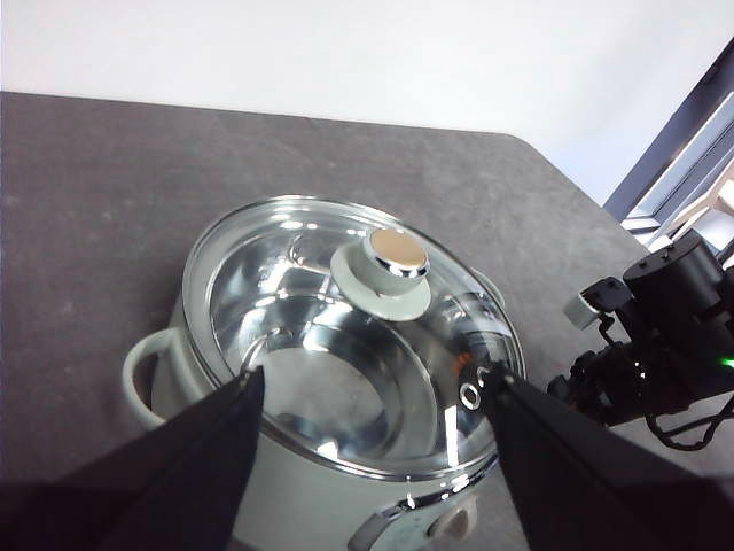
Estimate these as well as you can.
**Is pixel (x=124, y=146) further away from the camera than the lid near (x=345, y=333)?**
yes

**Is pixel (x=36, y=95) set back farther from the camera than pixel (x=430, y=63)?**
no

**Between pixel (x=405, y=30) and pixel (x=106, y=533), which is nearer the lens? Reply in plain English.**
The closer one is pixel (x=106, y=533).

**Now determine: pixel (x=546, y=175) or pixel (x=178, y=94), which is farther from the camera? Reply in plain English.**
My answer is pixel (x=546, y=175).

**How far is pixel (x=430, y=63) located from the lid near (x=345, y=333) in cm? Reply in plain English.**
About 59.2 cm, straight-line.

